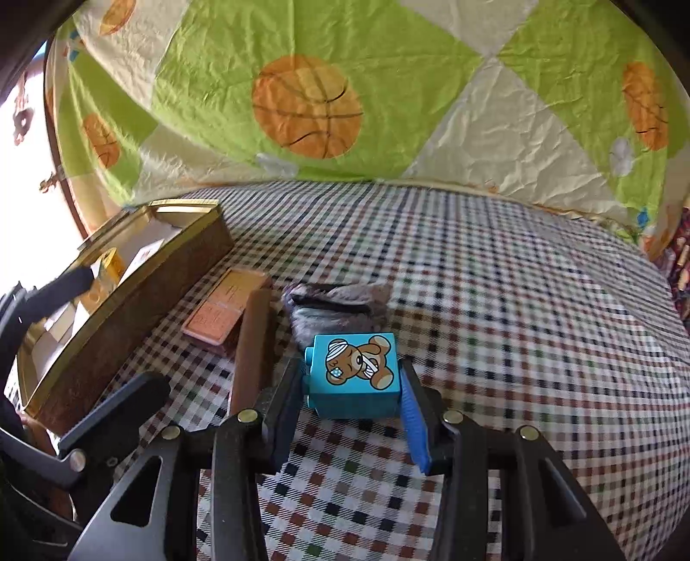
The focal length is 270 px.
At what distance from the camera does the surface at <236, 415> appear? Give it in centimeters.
The surface at <236, 415> sits about 7.8 cm away.

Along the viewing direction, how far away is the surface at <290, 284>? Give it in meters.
Approximately 0.225 m.

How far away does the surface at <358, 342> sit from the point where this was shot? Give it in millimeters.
It's about 121 mm away.

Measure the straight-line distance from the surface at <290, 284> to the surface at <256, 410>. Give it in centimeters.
They're about 15.3 cm apart.

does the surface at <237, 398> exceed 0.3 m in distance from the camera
nope

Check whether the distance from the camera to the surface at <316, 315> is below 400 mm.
yep

